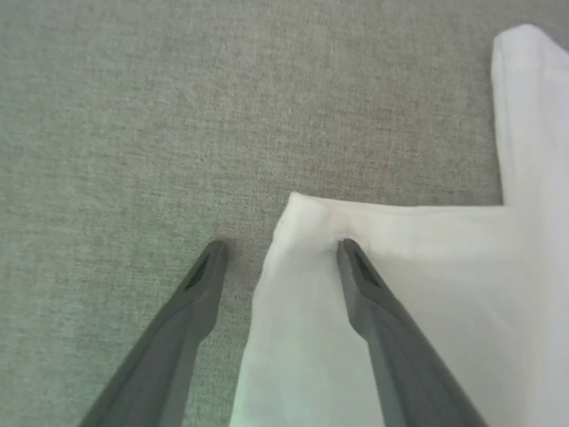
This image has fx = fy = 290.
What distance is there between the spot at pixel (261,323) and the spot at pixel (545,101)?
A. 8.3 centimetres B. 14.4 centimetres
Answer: B
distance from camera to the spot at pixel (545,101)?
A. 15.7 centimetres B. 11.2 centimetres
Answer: B
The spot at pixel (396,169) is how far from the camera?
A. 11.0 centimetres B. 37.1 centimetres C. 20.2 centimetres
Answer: A
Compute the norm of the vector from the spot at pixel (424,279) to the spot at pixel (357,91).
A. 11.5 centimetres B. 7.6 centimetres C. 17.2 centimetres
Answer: B
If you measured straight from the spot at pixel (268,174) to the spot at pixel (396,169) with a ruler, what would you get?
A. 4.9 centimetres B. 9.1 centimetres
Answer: A
